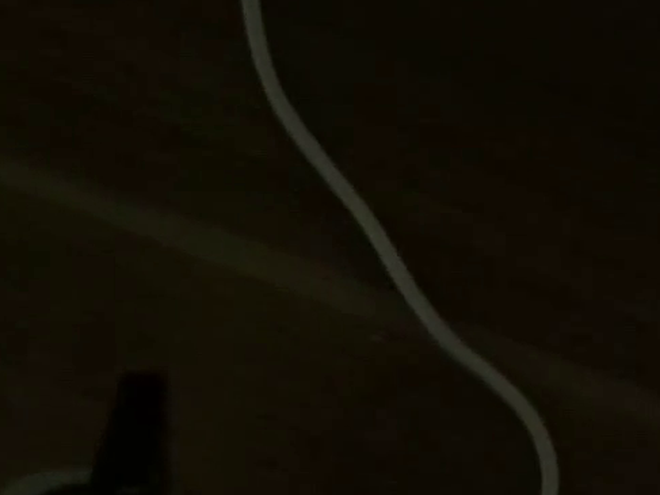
Query: Can you tell how far the point at (130, 96) is from the camera?
[1] 1217 millimetres
[2] 342 millimetres
[3] 645 millimetres
Result: 2
Query: Could you tell me how far apart the point at (100, 33) and the point at (422, 294) really are?
[1] 88 millimetres
[2] 144 millimetres
[3] 235 millimetres
Result: 2
Query: So how far away from us is the point at (422, 294) in this picture?
[1] 354 millimetres
[2] 210 millimetres
[3] 124 millimetres
[4] 598 millimetres
Result: 1
